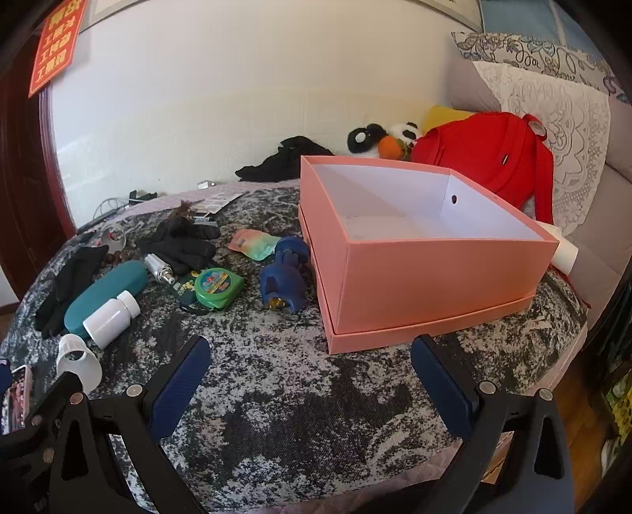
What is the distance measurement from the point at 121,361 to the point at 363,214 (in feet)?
1.598

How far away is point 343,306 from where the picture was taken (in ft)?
0.634

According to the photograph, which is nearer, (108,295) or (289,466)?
(289,466)

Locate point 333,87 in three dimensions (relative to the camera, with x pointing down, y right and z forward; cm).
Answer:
(-62.8, 8.4, 67.5)

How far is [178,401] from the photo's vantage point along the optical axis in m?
0.070

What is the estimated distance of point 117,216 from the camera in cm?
56.7

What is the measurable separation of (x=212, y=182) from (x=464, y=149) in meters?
0.792

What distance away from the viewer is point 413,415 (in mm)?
168

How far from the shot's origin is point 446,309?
8.73 inches

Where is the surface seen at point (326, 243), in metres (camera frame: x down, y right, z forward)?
(-0.023, 0.016, 0.234)

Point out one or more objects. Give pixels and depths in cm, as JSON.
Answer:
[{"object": "pink box", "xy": [414, 276], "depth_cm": 18.8}]

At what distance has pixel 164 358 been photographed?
21.2cm

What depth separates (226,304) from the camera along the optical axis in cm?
27.5

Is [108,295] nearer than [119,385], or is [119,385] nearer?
[119,385]

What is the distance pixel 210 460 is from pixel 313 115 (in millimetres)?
906

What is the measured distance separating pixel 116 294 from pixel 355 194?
0.445 metres

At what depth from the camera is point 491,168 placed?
0.446 metres

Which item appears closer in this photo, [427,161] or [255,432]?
[255,432]
